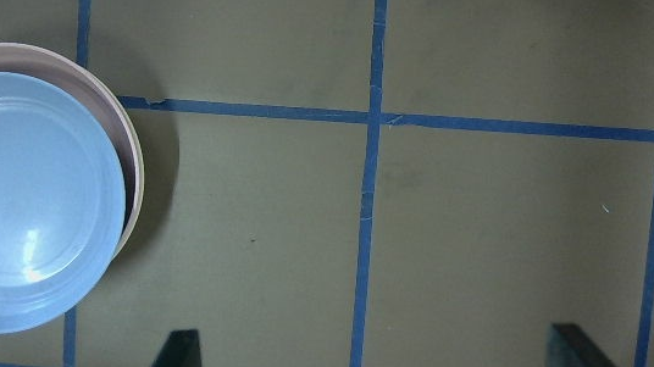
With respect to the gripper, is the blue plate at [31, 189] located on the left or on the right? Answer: Left.
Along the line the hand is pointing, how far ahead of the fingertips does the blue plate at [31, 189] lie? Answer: Around 31.8 centimeters.
